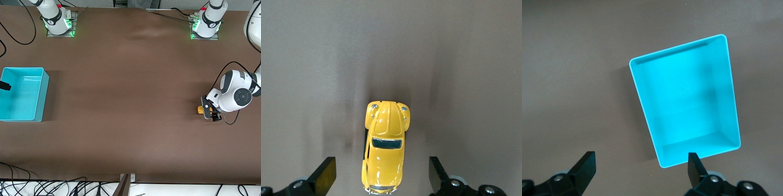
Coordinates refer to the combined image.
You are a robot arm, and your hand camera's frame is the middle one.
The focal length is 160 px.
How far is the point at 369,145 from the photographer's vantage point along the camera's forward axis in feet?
0.50

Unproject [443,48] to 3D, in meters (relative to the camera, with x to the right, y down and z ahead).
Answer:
(0.059, -0.059, 0.180)

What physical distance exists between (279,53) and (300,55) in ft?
0.07

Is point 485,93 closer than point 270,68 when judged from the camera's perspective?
No

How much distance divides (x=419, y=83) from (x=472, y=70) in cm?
6.6

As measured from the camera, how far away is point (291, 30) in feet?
0.53

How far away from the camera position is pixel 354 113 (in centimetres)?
17.9

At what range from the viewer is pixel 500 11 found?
0.18 meters

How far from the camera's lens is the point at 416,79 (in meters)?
0.18

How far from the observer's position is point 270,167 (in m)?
0.18

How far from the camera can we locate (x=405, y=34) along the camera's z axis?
0.17m

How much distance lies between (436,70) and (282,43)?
167mm

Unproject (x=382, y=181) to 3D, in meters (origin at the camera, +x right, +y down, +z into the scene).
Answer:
(-0.011, 0.081, 0.155)

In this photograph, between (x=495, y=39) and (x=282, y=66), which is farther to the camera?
(x=495, y=39)

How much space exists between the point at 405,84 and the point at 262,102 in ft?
0.51

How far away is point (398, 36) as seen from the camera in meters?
0.17
